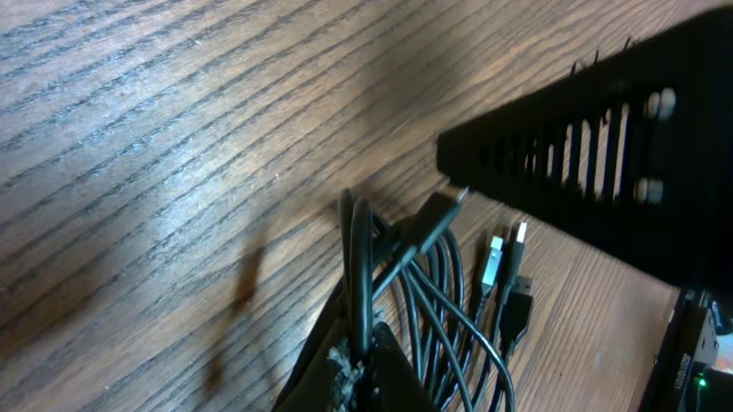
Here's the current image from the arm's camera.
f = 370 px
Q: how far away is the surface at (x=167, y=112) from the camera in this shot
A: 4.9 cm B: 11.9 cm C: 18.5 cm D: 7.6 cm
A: B
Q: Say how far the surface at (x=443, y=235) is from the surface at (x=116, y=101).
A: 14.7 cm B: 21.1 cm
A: A
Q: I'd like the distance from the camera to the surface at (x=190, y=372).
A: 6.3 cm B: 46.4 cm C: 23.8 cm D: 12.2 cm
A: D
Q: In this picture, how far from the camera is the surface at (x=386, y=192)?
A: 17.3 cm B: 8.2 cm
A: A
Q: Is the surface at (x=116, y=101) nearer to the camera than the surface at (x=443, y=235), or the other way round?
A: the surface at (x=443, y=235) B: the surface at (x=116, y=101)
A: B
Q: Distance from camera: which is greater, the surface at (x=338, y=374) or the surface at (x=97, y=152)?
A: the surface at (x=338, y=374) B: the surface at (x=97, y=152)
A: B
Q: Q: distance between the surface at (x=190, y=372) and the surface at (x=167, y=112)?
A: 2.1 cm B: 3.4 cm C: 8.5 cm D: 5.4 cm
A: C
